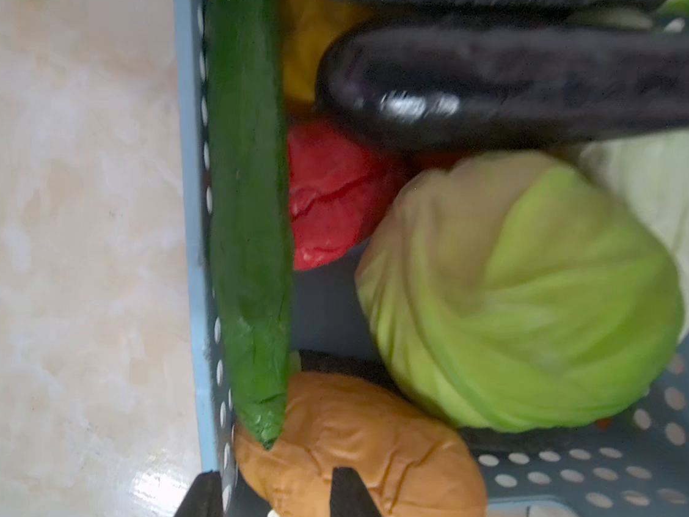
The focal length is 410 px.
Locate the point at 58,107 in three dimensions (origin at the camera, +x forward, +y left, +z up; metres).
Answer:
(0.195, 0.152, 0.076)

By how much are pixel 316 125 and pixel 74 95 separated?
0.140 meters

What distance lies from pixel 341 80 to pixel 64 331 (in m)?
0.186

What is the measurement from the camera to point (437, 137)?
144 mm

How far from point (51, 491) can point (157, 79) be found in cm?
21.8

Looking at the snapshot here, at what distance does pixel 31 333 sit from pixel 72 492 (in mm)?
85

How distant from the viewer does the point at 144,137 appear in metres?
0.203

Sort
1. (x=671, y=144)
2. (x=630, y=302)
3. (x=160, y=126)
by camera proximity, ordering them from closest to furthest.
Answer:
(x=630, y=302)
(x=671, y=144)
(x=160, y=126)

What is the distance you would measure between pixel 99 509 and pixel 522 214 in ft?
0.801

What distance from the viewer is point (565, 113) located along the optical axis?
0.480ft

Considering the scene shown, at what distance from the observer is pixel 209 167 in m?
0.135

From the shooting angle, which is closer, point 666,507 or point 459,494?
point 459,494

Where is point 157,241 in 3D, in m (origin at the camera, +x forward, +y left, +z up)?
(0.205, 0.100, 0.009)

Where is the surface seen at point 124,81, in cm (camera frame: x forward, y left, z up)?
(20.0, 11.7, 8.8)

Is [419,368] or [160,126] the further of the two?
[160,126]

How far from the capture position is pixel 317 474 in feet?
0.443

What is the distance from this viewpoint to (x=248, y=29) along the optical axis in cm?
13.6

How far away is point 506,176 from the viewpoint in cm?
13.6

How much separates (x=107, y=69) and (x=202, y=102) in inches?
4.27

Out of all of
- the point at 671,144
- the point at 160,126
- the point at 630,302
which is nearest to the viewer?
the point at 630,302

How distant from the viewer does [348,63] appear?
13.3 centimetres

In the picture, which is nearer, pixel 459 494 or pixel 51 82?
pixel 459 494

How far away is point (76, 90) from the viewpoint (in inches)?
7.72
